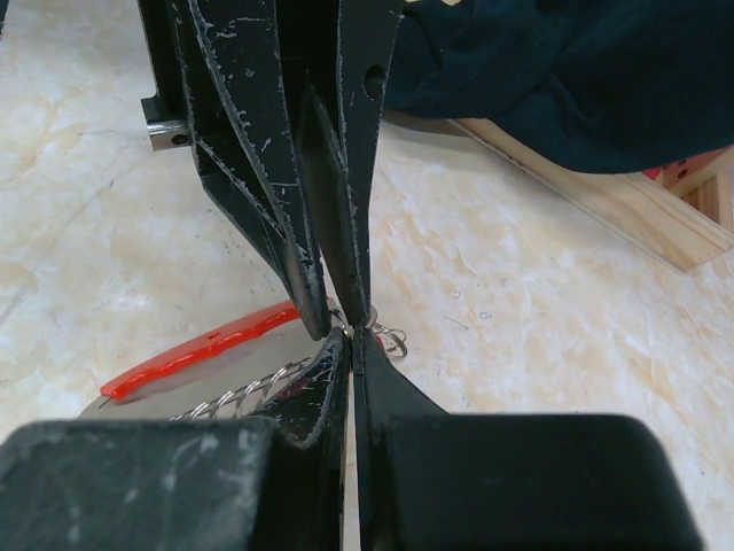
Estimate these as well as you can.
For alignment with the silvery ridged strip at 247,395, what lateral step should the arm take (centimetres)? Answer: left: 5.9
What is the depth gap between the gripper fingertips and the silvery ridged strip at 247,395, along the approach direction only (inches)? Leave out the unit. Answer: 0.9
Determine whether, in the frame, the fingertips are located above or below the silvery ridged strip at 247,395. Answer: above
